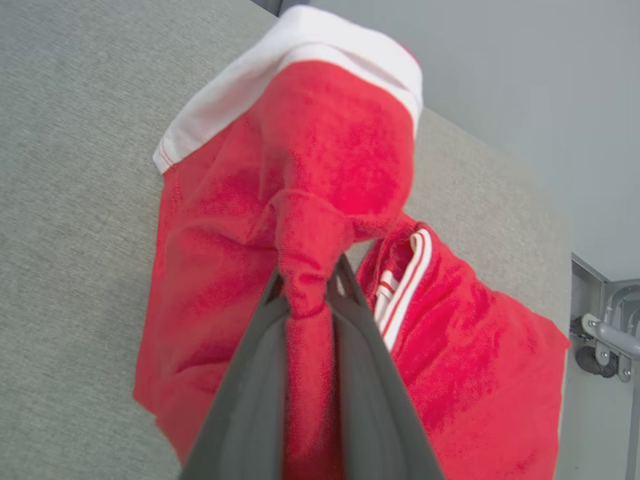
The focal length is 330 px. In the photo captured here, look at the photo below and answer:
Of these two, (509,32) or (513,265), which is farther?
(509,32)

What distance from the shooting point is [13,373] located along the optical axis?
157 mm

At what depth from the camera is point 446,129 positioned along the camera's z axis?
32.8 cm

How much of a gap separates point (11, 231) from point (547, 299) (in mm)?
410

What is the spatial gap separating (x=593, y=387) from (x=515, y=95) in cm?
81.4

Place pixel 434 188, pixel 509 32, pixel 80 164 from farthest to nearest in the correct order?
pixel 509 32
pixel 434 188
pixel 80 164

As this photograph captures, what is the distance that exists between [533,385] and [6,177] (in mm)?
361

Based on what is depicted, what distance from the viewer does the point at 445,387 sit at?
0.205 meters

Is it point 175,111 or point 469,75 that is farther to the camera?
point 469,75

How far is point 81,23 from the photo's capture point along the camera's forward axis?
0.216m

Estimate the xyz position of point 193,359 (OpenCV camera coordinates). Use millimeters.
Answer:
(-45, 43, 116)

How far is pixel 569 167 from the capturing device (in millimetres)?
601

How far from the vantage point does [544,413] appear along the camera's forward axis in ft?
0.782

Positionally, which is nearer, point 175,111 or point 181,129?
point 181,129

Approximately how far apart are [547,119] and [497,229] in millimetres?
370

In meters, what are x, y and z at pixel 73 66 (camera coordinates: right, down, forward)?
(-0.162, -0.114, 0.205)

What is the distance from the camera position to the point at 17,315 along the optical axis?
0.162 m

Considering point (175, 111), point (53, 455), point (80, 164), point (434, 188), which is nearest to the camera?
point (53, 455)

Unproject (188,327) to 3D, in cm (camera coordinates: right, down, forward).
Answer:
(-5.1, 3.3, 12.5)

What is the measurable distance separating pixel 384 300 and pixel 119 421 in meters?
0.164

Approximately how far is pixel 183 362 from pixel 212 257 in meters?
0.040

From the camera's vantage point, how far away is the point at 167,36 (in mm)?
238

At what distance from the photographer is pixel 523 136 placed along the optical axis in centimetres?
58.3
